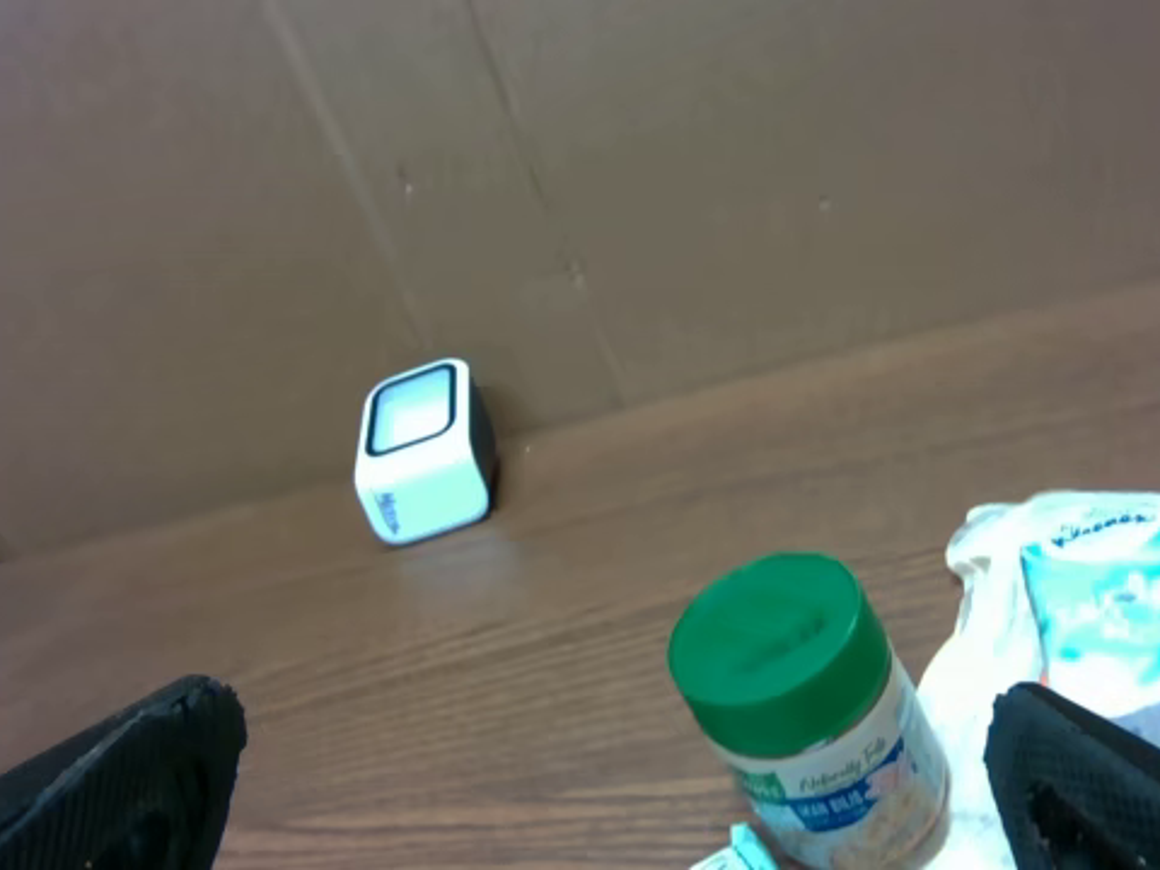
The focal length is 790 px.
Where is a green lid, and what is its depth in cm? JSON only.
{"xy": [779, 644], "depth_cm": 23.4}
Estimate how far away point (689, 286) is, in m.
0.593
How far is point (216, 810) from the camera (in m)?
0.091
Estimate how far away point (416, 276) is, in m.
0.633
